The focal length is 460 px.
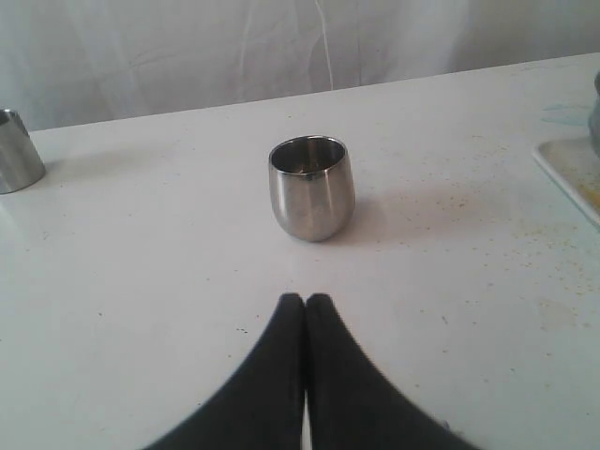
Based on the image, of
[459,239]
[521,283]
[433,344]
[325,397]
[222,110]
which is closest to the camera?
[325,397]

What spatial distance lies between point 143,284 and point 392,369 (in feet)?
0.688

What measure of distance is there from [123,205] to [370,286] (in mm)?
289

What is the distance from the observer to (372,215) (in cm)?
42.4

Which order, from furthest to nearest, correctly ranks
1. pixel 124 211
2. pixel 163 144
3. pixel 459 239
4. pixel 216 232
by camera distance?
pixel 163 144 → pixel 124 211 → pixel 216 232 → pixel 459 239

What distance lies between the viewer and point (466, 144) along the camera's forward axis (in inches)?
20.33

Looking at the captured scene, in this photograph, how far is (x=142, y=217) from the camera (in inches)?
18.47

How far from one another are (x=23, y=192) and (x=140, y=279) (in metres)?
0.263

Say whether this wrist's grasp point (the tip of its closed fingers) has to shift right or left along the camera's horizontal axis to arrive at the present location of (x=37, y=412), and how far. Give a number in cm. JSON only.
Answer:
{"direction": "left", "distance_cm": 16.3}

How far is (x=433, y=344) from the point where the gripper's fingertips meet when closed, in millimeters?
205

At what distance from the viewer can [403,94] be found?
0.666 metres

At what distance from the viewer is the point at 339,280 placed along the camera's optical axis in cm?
35.5

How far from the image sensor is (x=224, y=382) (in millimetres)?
290

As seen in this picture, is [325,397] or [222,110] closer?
[325,397]

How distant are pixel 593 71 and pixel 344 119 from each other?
358 millimetres

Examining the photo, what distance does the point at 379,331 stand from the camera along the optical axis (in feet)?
1.019

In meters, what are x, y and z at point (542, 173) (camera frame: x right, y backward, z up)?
(0.236, -0.451, 0.029)

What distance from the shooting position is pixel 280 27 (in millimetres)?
722

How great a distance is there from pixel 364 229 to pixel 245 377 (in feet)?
1.103

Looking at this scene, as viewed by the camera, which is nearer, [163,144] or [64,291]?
[64,291]

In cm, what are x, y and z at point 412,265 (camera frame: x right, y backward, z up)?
(9.0, -36.1, -4.8)

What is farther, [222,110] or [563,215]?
[222,110]

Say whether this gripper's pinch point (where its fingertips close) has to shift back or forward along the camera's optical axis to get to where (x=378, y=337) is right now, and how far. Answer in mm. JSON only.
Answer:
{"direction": "forward", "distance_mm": 186}

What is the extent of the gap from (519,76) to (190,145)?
0.472 m

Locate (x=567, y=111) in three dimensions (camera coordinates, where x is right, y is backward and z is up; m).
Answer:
(0.321, -0.556, 0.111)

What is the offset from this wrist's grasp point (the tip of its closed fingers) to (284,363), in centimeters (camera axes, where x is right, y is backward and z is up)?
(-0.4, 3.7, 0.3)

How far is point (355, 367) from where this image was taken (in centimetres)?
8.2
